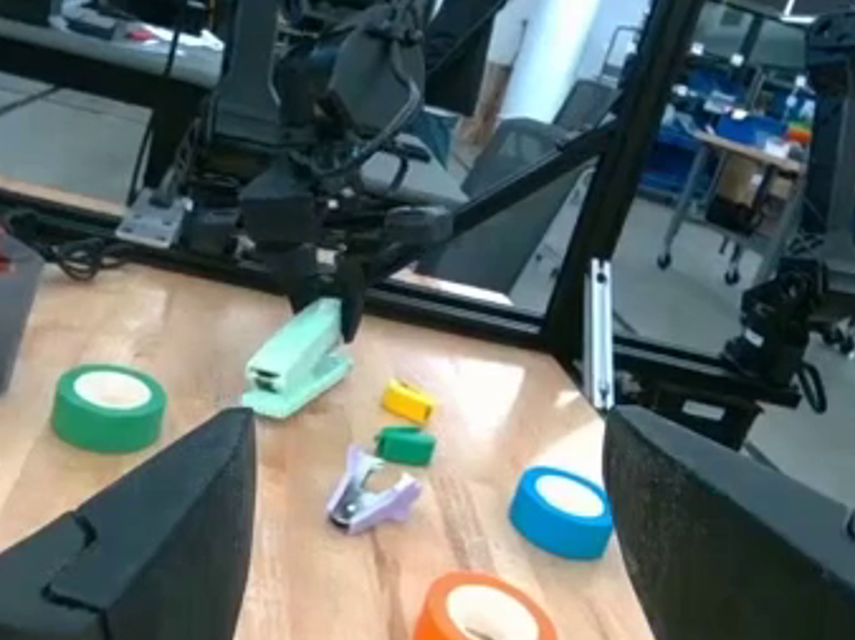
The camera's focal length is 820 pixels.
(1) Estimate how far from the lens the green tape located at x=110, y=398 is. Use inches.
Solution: 18.3
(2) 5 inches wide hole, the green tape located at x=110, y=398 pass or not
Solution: Yes
